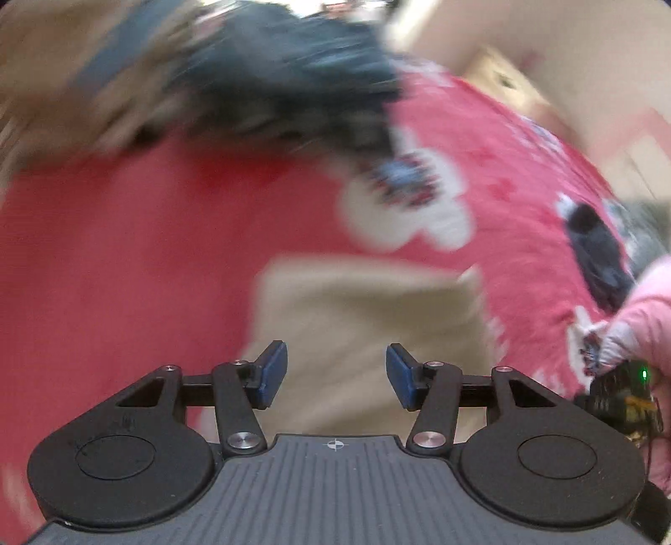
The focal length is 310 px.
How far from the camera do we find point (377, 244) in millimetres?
318

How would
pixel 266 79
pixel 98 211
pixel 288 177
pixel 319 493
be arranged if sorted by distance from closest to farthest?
pixel 319 493
pixel 98 211
pixel 266 79
pixel 288 177

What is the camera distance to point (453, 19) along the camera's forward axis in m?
1.12

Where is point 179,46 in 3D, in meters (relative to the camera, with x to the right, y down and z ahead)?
(-0.179, -0.262, 0.249)

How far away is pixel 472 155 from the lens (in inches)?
20.07

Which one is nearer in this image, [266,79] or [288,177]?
[266,79]

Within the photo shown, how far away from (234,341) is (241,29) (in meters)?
0.31

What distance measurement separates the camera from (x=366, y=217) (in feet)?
1.08

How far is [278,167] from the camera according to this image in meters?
0.32

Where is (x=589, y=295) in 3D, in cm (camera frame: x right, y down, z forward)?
(52.1, 3.7, 49.5)

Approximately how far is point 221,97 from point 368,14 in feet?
5.80

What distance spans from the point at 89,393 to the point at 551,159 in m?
1.11

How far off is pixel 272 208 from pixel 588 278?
63.4 cm

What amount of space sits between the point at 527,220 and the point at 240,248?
1.607 feet

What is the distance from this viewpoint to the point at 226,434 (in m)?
0.06

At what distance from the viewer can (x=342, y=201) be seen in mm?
328

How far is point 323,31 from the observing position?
0.31 metres

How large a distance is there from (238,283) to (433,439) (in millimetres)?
212

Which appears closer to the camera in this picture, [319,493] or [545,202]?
[319,493]

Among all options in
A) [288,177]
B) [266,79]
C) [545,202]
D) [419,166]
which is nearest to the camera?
[266,79]

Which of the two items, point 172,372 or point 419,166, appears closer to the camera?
point 172,372

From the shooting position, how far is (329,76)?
0.28 meters

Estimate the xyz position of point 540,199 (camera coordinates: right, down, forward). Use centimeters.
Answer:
(44.4, -17.1, 56.8)
